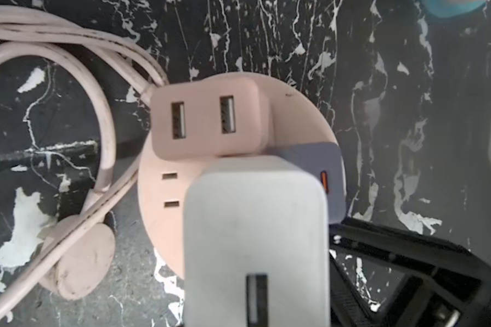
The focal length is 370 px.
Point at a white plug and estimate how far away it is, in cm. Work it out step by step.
Pixel: (257, 300)
Endpoints: (187, 296), (328, 296)
Apparent size = 328 - 187 = 141 px
Real size ~ 3.2 cm
Distance = focal length * real size / apparent size = 370 * 3.2 / 141 = 8.4 cm
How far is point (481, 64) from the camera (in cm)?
26.3
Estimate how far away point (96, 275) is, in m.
0.192
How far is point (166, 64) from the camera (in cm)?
20.0
